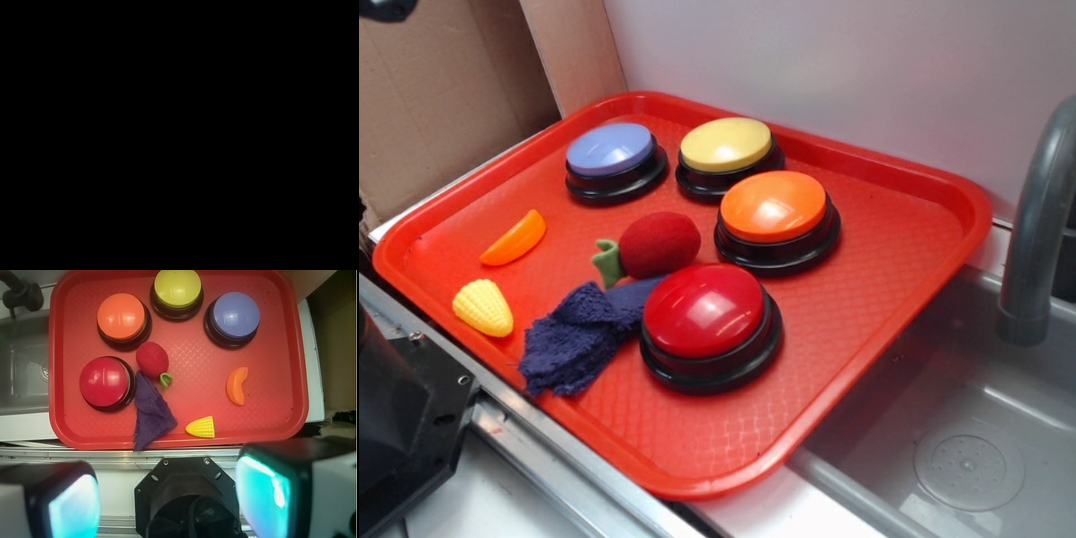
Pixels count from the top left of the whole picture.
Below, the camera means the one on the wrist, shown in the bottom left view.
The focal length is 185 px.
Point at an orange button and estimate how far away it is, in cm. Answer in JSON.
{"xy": [121, 317], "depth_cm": 26.3}
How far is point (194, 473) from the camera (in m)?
0.267
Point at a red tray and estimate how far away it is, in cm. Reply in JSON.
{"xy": [279, 381], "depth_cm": 30.0}
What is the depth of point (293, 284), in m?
0.286
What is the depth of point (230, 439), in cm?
28.2
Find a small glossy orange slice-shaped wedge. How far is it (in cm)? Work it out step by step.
Location: (237, 386)
Opposite edges: (233, 403), (238, 368)
Size in pixels = √((238 − 233)² + (403 − 368)²) = 35 px
Real size ≈ 5.5 cm
Distance from the camera = focal length × real size / size in pixels = 185 × 5.5 / 35 = 29.1 cm
